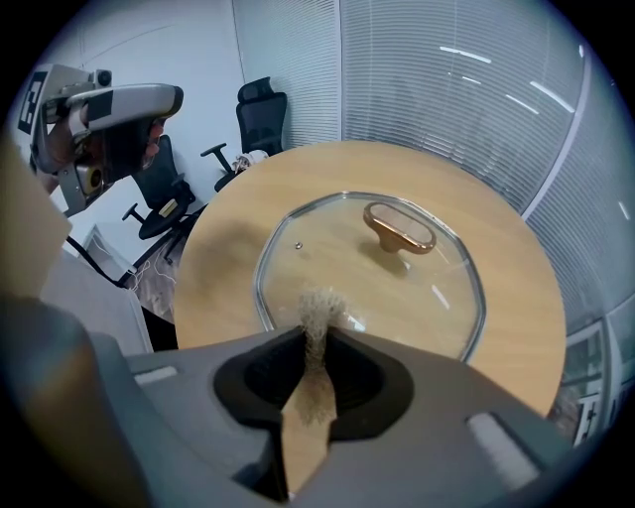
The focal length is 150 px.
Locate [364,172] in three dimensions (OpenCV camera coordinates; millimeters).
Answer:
(121, -213, 357)

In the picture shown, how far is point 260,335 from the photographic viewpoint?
82 mm

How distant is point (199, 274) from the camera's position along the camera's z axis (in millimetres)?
183

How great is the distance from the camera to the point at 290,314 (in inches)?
5.82

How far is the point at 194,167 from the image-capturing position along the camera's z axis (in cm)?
122.1

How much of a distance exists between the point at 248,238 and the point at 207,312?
120 mm

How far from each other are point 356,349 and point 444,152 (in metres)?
0.889

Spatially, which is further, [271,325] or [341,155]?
[341,155]

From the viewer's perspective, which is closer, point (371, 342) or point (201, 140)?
point (371, 342)

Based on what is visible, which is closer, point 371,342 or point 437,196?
point 371,342

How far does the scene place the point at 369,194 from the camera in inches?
10.61

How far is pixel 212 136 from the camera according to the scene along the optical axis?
1154 millimetres

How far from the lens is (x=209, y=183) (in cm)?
143.3

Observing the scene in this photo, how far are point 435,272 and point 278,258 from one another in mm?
210

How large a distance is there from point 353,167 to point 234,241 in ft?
1.179

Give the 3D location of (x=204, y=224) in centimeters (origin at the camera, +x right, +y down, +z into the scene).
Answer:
(-22.7, -5.6, 25.5)

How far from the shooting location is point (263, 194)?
302 mm

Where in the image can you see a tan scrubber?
(317, 322)
